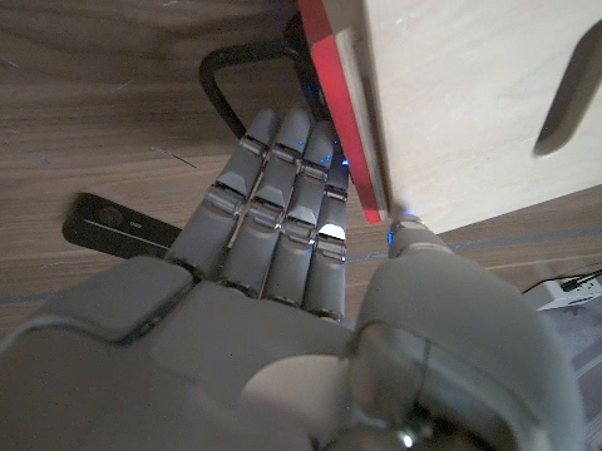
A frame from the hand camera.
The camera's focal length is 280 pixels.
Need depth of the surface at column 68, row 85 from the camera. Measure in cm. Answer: 18.7 cm.
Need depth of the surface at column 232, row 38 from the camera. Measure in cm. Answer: 18.3 cm.
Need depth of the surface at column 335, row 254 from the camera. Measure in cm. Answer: 11.6 cm.
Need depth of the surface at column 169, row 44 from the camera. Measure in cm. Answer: 18.0 cm.
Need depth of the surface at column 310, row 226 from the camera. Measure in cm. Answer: 11.6 cm.
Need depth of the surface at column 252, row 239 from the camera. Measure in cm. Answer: 10.6 cm.
